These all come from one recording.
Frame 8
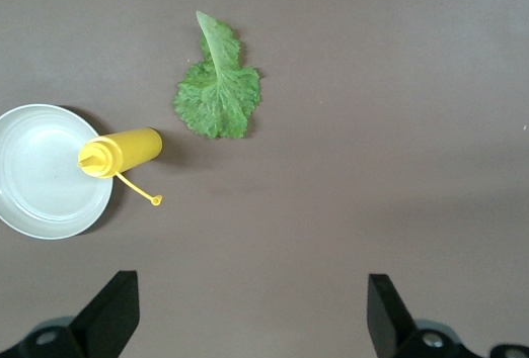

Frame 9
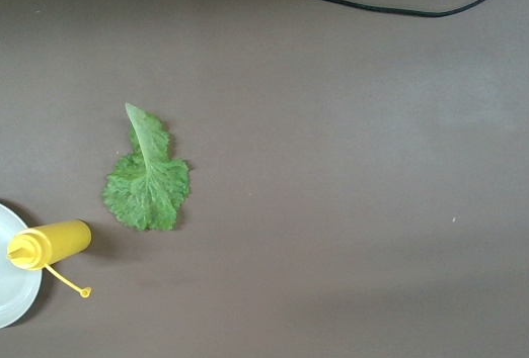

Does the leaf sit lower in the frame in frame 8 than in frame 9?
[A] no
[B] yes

[A] no

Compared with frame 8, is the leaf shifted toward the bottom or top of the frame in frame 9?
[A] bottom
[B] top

[A] bottom

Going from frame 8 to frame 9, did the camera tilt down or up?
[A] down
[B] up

[B] up

